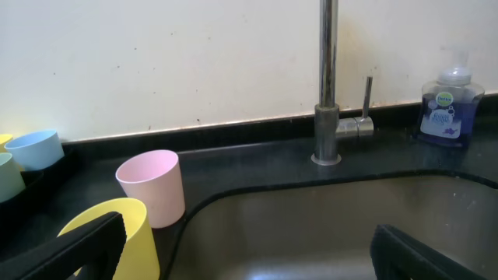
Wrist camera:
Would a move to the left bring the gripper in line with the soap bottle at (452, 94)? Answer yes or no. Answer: No
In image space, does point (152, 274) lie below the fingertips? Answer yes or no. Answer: Yes.
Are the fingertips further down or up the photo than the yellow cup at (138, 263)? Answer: The fingertips are further up in the photo.
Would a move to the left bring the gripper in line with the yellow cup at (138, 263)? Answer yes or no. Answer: Yes
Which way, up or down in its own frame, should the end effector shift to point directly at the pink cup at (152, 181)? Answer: To aim directly at the pink cup at (152, 181), the end effector must shift, in its own frame, down.
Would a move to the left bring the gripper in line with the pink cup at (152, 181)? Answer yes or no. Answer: Yes
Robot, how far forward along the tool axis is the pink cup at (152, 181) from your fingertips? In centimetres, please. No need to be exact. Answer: Looks like 16 centimetres.
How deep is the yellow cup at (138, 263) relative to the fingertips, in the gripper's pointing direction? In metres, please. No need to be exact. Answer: Around 0.07 metres forward.
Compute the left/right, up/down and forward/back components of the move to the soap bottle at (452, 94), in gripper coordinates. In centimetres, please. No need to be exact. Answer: It's 31 centimetres right, 4 centimetres down and 31 centimetres forward in the gripper's frame.
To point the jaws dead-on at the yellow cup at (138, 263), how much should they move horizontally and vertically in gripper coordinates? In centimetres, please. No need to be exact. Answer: To center the yellow cup at (138, 263) on the tool axis, the gripper moves 10 centimetres left and 12 centimetres down.
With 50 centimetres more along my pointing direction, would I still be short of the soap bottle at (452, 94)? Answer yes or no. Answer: No
